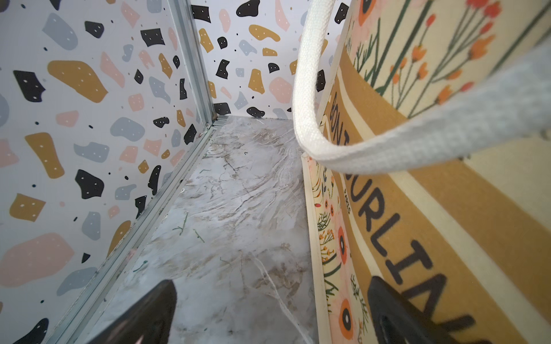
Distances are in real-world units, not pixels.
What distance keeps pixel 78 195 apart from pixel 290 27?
0.447 m

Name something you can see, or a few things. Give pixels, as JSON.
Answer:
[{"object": "tan lettered band", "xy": [414, 211]}, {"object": "white handle", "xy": [307, 119]}]

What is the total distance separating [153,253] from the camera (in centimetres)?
24.9

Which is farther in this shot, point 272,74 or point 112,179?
point 272,74

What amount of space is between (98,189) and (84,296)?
0.134 meters

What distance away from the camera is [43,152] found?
0.706 feet

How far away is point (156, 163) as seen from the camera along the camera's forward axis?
37.8 cm

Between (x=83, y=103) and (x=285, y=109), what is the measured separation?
0.381 metres

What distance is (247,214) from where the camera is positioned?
28.8 centimetres

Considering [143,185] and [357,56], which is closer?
[357,56]

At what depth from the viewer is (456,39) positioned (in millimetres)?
62

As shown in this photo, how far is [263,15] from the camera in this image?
1.268ft

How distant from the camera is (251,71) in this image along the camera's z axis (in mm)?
457

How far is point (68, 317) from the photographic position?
9.49 inches

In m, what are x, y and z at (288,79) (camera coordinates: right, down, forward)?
(0.039, -0.220, 0.455)

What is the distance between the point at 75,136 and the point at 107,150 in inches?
1.64

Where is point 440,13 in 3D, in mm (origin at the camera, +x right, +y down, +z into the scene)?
(60, -56, 69)

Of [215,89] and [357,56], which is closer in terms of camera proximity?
[357,56]
